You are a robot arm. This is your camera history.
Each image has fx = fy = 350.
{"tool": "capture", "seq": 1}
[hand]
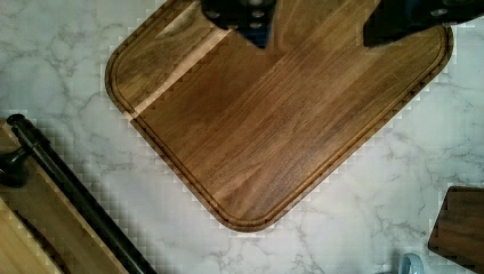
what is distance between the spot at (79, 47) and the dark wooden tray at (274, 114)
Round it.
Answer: about 29 centimetres
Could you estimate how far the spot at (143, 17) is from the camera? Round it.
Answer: about 48 centimetres
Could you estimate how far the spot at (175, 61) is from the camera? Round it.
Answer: about 46 centimetres
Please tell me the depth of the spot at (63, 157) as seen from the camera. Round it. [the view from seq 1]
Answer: about 48 centimetres
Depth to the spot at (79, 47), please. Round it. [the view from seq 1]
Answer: about 49 centimetres
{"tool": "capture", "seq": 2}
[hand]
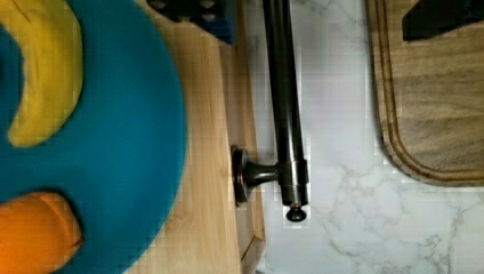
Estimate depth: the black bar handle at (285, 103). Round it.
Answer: about 27 centimetres
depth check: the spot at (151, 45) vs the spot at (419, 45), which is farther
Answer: the spot at (419, 45)
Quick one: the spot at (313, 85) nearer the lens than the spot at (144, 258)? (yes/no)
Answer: no
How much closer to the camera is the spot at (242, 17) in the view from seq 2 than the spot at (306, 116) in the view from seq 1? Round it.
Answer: 8 centimetres
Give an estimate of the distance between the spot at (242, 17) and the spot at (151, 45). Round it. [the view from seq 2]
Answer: about 16 centimetres
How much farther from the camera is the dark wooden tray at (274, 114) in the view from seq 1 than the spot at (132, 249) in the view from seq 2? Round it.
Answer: 21 centimetres
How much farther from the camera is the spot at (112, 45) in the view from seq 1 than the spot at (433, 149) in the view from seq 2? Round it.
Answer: 16 centimetres
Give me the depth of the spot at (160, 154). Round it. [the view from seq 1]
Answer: about 46 centimetres
